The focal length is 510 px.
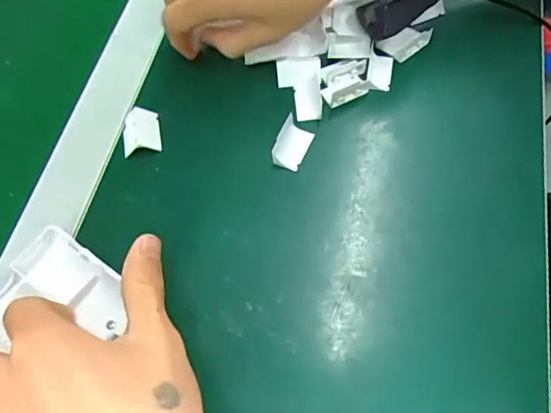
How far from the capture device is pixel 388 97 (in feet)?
1.224

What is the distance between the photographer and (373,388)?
30.7 centimetres

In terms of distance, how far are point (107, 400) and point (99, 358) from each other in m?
0.021

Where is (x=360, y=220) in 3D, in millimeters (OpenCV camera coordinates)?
(56, 9, 329)

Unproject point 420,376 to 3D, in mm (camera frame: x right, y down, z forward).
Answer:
(88, 104, 303)

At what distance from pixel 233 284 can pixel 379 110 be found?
16.6 centimetres

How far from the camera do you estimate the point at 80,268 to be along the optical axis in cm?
30.5

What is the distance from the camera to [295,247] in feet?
1.066

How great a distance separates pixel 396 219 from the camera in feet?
1.080

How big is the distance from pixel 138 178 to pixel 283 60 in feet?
0.453

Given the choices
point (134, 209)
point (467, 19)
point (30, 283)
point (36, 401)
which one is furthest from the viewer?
point (467, 19)

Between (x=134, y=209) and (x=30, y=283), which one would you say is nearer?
(x=30, y=283)

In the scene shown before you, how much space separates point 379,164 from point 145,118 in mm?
170

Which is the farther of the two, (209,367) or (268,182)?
(268,182)

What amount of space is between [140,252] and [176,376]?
2.78 inches

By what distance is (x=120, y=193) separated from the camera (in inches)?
13.58

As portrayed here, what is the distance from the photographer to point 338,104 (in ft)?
1.213

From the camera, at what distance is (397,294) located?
30.8 cm

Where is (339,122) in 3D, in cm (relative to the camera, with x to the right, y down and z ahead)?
(4.6, -6.1, 36.5)

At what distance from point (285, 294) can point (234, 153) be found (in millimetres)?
109

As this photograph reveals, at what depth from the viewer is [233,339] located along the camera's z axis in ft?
0.999

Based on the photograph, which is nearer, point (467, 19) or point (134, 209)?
point (134, 209)

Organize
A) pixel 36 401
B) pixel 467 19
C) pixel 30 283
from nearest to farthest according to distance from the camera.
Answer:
pixel 36 401 < pixel 30 283 < pixel 467 19
